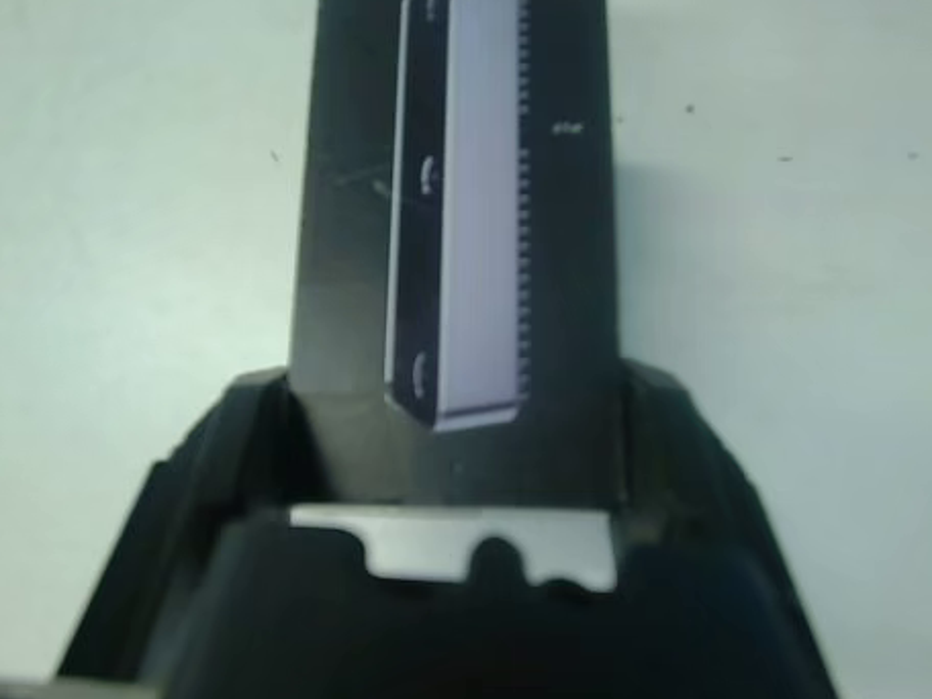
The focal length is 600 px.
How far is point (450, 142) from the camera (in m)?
0.108
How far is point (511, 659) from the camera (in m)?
0.049
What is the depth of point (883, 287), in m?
0.170
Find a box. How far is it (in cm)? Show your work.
Pixel: (456, 321)
Edge pixels: (303, 220), (612, 220)
Span in the image = 612 - 303 = 309 px
Real span ≈ 5.5 cm
Distance = focal length * real span / span in the image = 600 * 5.5 / 309 = 10.7 cm
